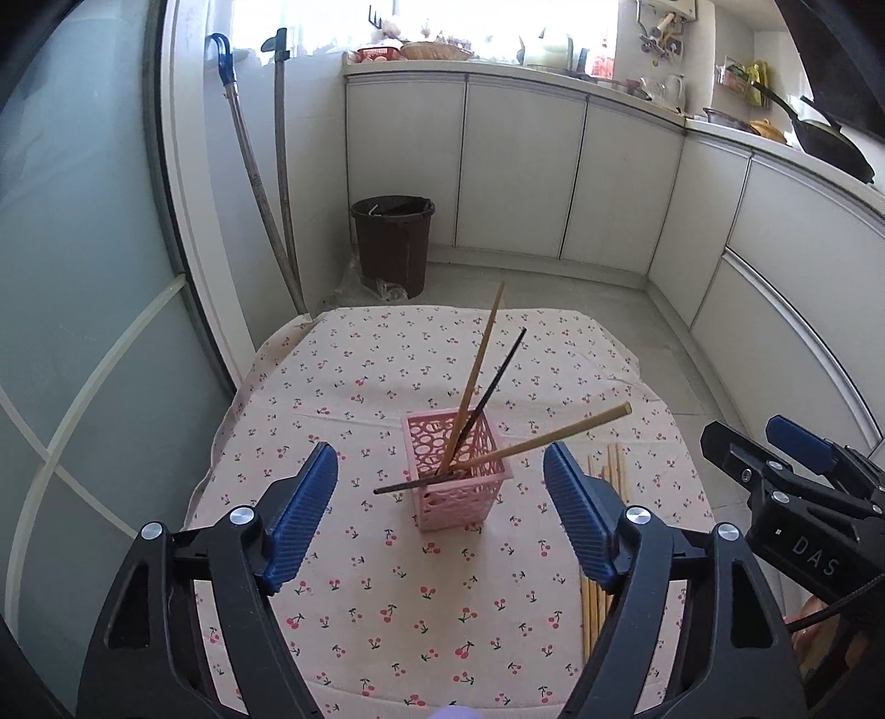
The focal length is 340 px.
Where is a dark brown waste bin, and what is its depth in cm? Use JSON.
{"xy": [391, 223], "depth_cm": 89.4}
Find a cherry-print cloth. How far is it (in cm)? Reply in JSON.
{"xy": [397, 620], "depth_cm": 23.5}
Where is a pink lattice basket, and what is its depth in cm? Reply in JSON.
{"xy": [459, 503], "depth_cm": 27.2}
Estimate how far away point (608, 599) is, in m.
0.24
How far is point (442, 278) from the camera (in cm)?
120.9
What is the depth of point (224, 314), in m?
0.39
